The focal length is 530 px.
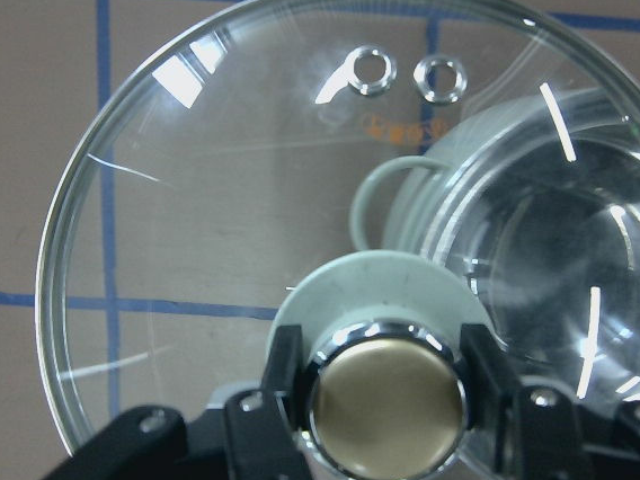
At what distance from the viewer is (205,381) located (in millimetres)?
408

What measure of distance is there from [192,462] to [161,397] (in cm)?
31.5

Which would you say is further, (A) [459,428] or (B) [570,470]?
(A) [459,428]

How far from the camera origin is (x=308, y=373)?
0.134 meters

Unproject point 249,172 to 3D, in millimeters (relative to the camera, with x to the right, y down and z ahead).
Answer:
(-54, -51, 406)

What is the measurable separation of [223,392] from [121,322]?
1.114ft

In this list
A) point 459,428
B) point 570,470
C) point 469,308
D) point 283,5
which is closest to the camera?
point 570,470

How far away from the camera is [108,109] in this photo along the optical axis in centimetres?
18.1

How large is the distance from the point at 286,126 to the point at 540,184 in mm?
217

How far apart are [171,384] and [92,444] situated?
318 millimetres

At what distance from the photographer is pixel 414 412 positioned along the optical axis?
12.9 centimetres

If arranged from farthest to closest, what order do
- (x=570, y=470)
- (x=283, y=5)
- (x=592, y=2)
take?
(x=592, y=2) → (x=283, y=5) → (x=570, y=470)

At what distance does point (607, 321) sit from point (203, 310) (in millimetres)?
305

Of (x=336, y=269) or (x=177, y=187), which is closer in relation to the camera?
(x=336, y=269)

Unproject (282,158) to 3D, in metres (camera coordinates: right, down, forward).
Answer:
(-0.029, -0.062, 0.401)

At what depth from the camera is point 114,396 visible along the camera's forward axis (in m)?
0.392

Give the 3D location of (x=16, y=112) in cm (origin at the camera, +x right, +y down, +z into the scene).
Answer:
(-22.5, -9.5, 39.9)

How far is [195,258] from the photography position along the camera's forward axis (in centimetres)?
42.2

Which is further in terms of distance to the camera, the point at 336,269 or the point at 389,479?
the point at 336,269

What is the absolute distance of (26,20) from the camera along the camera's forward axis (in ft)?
1.268

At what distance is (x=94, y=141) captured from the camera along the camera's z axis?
18.2 cm

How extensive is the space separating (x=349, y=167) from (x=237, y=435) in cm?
31.7

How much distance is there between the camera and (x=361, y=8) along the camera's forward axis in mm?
179
